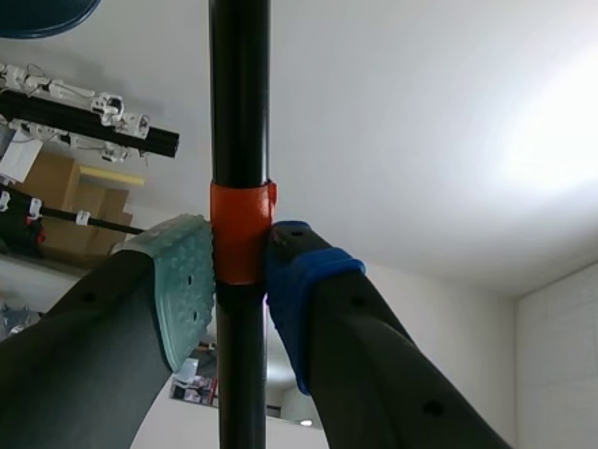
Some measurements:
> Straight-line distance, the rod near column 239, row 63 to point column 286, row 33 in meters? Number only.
1.42
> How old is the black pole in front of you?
I can't tell the pole's age from this photo.
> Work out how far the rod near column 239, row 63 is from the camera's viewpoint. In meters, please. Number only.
0.09
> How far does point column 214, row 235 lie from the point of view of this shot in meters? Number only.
0.11
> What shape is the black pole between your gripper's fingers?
It is a long, straight cylinder.
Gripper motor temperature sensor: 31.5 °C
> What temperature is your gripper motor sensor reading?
My gripper motor temperature sensor reads 31.5 °C.
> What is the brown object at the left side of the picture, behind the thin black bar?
A cardboard box
